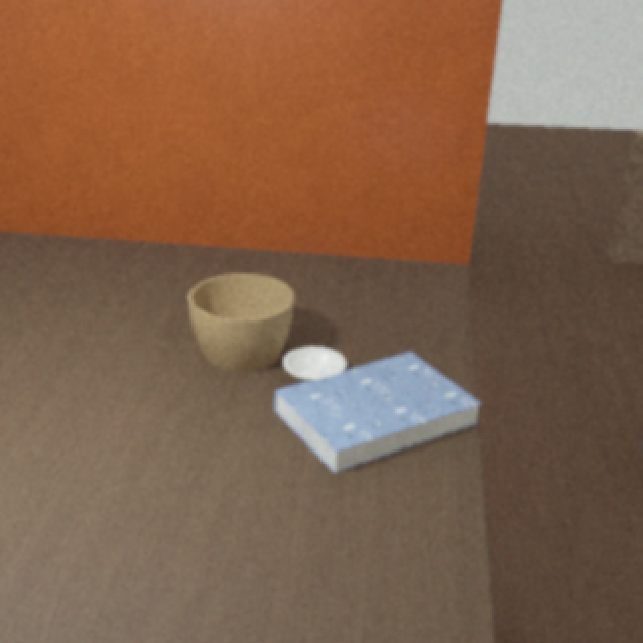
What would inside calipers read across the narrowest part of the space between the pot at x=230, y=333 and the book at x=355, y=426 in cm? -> approximately 8.2 cm
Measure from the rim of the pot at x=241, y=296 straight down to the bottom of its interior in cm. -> approximately 8.3 cm
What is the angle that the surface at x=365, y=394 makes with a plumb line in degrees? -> approximately 90°
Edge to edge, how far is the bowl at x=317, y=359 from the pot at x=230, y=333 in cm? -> approximately 1.5 cm
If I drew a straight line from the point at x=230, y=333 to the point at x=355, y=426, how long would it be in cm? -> approximately 21.4 cm
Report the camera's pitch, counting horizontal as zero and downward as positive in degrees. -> approximately 28°
